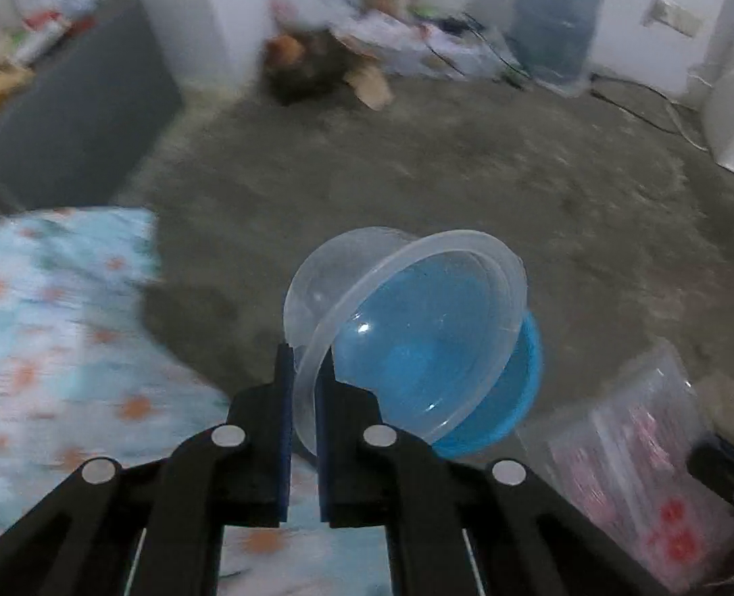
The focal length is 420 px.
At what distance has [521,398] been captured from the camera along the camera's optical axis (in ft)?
1.559

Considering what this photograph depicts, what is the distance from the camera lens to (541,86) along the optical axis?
3.388ft

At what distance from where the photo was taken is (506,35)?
102.6 centimetres

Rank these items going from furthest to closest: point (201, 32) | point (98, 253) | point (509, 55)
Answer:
point (509, 55)
point (201, 32)
point (98, 253)

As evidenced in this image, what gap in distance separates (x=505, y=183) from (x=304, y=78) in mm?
561

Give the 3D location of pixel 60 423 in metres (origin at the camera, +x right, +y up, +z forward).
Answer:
(-0.193, -0.089, 0.207)

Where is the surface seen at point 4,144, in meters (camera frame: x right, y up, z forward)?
(-0.700, 0.285, 0.537)

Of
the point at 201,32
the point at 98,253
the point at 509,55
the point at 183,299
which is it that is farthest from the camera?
the point at 509,55

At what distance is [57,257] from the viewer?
0.292 metres

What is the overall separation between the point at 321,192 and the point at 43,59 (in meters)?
0.725

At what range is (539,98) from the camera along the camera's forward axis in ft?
3.314

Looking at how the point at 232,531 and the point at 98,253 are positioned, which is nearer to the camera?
the point at 232,531

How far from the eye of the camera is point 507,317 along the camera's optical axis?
16.3 centimetres

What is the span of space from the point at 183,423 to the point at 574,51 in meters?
1.259

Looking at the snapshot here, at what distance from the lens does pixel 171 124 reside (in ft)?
3.308

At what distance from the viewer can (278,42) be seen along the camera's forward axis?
38.47 inches

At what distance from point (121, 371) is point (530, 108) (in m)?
1.123

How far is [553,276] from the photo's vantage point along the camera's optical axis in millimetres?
784

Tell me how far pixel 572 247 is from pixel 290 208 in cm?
61.9

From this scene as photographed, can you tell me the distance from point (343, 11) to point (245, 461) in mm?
1302

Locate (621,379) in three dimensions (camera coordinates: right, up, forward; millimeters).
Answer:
(497, -167, 687)

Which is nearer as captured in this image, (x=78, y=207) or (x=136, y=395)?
(x=136, y=395)
